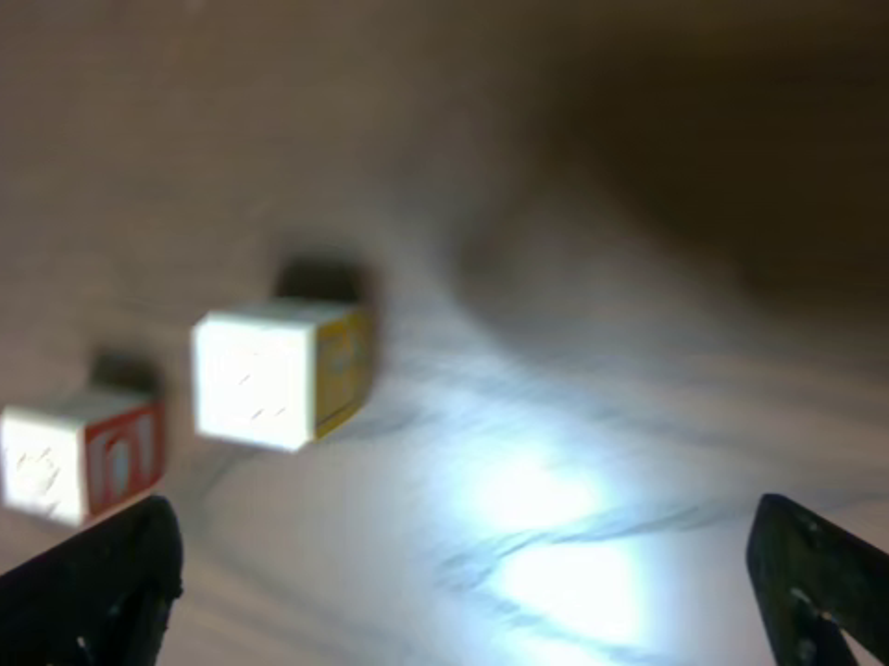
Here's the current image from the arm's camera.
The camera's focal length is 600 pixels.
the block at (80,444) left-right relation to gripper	Left
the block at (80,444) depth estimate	0.167 m
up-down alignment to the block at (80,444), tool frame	Down 0.028 m
